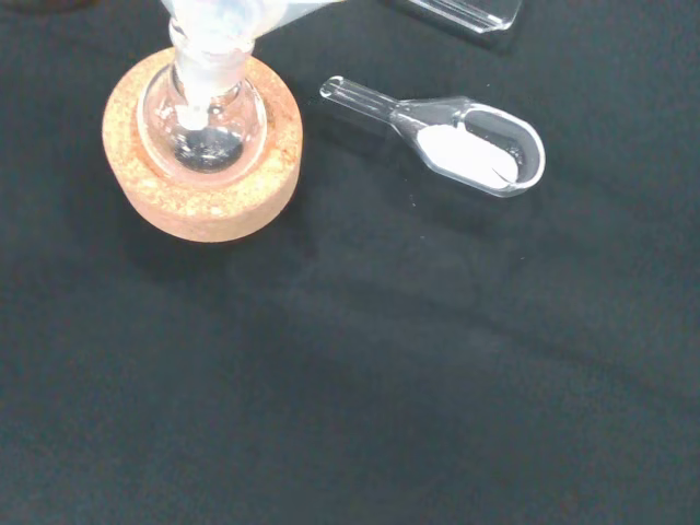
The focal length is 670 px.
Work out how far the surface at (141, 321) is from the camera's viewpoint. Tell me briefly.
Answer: Close to 27.2 cm.
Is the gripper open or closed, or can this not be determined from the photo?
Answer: It cannot be determined
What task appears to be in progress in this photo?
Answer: Transferring white powder into a flask
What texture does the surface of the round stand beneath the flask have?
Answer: The stand has a speckled, grainy texture resembling cork.
